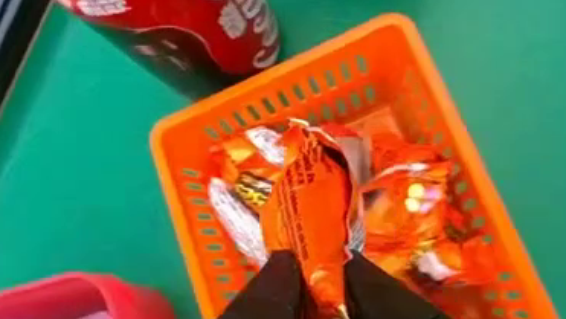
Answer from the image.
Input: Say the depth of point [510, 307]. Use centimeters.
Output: 17.4 cm
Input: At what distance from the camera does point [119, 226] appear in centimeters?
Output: 26.5 cm
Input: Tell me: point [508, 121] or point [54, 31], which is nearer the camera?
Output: point [508, 121]
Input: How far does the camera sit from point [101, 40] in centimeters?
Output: 29.4 cm
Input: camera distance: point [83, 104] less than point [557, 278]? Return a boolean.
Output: false
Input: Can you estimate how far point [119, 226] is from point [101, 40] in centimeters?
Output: 11.4 cm
